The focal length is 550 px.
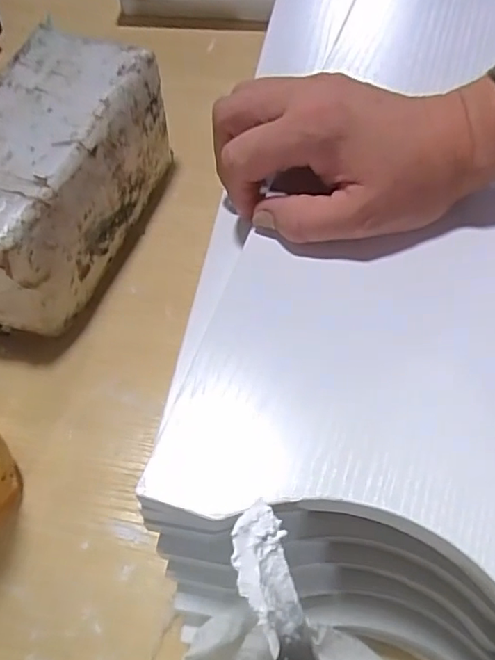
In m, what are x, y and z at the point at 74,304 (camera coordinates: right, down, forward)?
(-0.124, -0.016, 0.395)

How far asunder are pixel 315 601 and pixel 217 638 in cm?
5.3

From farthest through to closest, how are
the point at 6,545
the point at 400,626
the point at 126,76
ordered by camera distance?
the point at 126,76, the point at 6,545, the point at 400,626

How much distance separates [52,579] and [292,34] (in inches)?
17.36

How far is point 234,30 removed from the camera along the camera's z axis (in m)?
0.629

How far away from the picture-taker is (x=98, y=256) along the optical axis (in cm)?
40.5

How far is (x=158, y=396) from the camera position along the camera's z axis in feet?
1.235

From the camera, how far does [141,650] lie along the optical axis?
279 millimetres

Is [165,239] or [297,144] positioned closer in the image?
[297,144]

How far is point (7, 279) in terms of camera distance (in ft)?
1.108

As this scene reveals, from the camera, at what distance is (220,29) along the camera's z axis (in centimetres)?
63.6

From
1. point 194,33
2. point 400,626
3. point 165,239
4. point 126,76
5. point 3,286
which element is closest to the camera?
point 400,626

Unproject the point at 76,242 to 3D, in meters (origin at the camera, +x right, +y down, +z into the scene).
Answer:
(-0.114, -0.056, 0.375)

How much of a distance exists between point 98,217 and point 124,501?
0.196 meters

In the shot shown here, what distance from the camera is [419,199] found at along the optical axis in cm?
26.7

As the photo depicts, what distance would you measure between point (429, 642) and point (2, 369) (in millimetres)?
322

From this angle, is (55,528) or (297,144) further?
(55,528)

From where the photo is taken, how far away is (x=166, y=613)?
28.8 cm

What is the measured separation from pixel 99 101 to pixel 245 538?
12.35 inches

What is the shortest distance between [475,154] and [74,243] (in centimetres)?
24.5

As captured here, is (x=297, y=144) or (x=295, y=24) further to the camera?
(x=295, y=24)

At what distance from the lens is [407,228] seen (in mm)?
279

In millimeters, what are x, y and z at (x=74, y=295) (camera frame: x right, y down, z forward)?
(-122, -22, 391)
